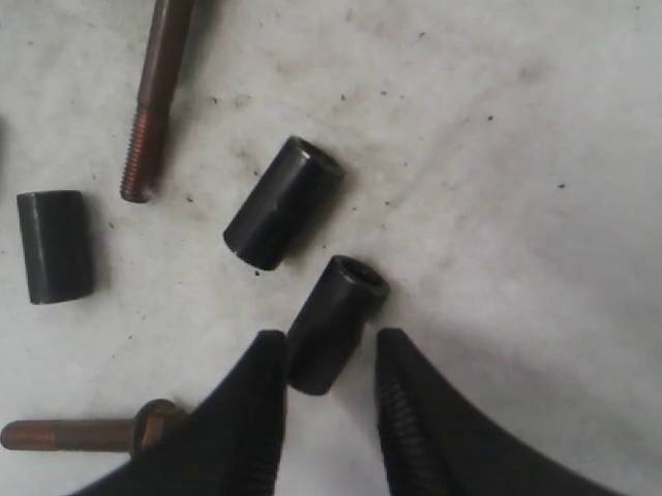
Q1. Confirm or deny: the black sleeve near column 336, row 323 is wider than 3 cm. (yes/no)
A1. no

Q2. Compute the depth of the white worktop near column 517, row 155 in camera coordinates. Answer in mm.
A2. 124 mm

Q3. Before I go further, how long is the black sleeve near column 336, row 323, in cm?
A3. 3.7 cm

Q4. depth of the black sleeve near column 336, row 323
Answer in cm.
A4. 12.3 cm

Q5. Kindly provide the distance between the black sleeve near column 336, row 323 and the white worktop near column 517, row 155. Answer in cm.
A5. 6.0 cm

